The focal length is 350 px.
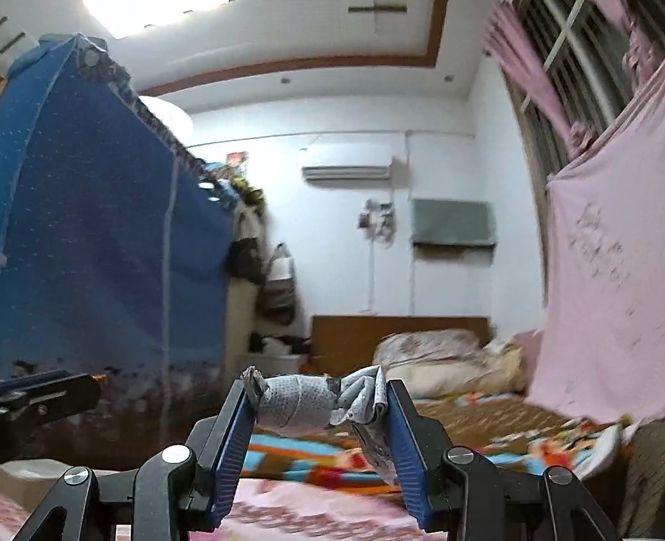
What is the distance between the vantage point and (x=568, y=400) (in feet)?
4.061

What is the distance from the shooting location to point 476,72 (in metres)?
2.686

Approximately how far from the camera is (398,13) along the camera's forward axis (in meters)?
2.272

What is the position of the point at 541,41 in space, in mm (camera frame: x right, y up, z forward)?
(1263, 1398, 1469)

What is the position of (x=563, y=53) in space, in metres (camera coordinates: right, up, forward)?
(1.247, 1.185, 1.282)

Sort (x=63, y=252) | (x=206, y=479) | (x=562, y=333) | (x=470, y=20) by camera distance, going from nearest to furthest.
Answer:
(x=206, y=479)
(x=63, y=252)
(x=562, y=333)
(x=470, y=20)

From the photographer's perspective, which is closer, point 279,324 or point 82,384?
point 82,384

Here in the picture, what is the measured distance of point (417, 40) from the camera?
2531mm

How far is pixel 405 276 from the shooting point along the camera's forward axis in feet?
8.950

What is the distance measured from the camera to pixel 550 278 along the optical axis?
5.381ft

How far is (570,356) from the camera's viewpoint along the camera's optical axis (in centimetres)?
133.9

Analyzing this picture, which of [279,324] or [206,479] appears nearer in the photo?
[206,479]

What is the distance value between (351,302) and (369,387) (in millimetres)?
2627

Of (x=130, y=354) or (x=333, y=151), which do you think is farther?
(x=333, y=151)

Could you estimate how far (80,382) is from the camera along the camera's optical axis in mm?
128

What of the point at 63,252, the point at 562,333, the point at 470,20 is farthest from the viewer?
the point at 470,20

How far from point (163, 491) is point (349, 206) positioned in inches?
114.58

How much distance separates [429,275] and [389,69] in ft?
6.281

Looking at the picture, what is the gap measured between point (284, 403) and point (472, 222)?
2866 millimetres

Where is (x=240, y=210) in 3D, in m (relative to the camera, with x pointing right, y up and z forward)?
(-0.604, 0.403, 2.232)

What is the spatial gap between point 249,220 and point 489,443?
1991 mm

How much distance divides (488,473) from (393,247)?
2775 mm

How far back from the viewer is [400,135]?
3.014m
